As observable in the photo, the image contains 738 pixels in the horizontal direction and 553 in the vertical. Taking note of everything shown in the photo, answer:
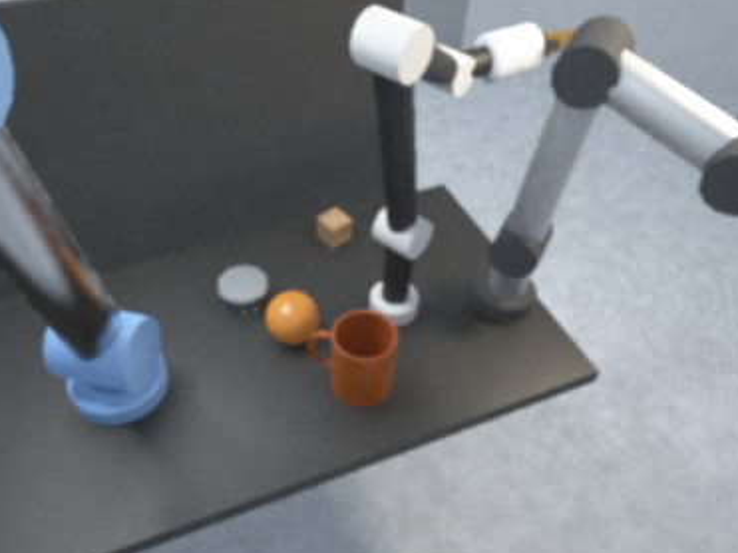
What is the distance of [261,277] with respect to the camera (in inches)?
41.47

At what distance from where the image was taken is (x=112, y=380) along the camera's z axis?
0.819 m

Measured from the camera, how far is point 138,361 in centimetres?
84.3

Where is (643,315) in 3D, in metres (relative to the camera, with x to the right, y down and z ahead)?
(0.878, 0.128, 2.088)

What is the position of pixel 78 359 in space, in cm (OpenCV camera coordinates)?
(-38.3, 10.8, 81.1)

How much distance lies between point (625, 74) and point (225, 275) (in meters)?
0.647

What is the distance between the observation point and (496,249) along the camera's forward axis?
38.31 inches

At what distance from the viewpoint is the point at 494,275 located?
103.8cm

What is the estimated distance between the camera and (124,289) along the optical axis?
1066 millimetres

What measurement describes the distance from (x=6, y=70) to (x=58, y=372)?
0.452m

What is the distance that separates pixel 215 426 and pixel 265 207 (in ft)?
2.312

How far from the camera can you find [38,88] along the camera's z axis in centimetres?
109.3

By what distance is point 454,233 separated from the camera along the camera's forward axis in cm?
120.5

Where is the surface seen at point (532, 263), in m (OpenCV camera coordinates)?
(0.240, -0.018, 0.959)

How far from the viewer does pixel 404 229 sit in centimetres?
90.4
